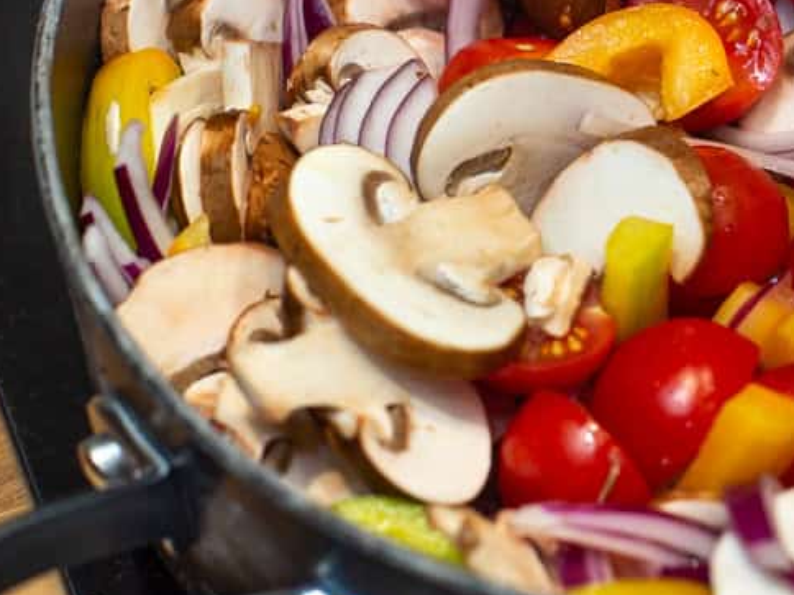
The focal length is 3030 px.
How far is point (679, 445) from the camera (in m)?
0.506
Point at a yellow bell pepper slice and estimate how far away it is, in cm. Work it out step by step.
Location: (118, 113)
Endpoints: (102, 208), (140, 48)
Apparent size = √((140 − 102)² + (208 − 48)²) = 164 px
Physical size ≈ 3.0 cm
Distance from the camera = focal length × physical size / apparent size = 3030 × 3.0 / 164 = 55.4 cm
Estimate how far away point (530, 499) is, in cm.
50.3
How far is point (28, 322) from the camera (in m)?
0.579
